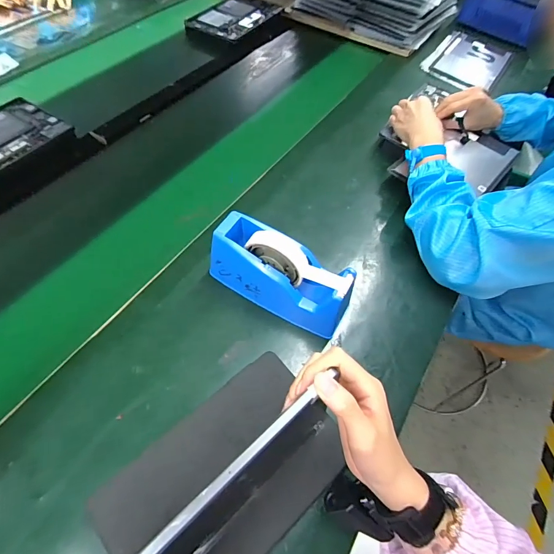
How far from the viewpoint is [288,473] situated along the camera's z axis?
1.266ft

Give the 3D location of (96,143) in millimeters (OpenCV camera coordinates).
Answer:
(-360, -267, 700)

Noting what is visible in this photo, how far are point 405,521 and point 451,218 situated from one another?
39.9 cm

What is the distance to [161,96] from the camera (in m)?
0.777

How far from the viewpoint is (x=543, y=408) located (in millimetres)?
1135

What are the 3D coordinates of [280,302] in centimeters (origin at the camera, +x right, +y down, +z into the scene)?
(0.4, 3.5, 48.1)

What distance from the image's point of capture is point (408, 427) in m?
1.130

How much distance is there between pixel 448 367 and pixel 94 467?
118.6cm

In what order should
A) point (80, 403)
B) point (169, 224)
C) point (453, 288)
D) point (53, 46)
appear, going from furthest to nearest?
1. point (53, 46)
2. point (169, 224)
3. point (453, 288)
4. point (80, 403)

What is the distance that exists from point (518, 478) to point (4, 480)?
4.191 feet

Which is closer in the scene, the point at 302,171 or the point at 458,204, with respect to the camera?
the point at 458,204

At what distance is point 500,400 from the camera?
116.5cm

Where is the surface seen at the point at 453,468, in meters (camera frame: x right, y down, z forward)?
(0.546, 0.592, 1.070)

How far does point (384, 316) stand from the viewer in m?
0.525

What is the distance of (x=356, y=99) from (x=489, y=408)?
1065mm

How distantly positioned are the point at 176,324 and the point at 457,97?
0.703 m

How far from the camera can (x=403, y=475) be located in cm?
28.5

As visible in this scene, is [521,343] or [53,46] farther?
[53,46]

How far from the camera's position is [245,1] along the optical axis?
108.0 centimetres

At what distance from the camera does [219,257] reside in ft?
1.586

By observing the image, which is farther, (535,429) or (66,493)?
(535,429)

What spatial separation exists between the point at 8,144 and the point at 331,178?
596mm

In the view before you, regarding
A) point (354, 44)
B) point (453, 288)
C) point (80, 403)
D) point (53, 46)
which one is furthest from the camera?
point (354, 44)
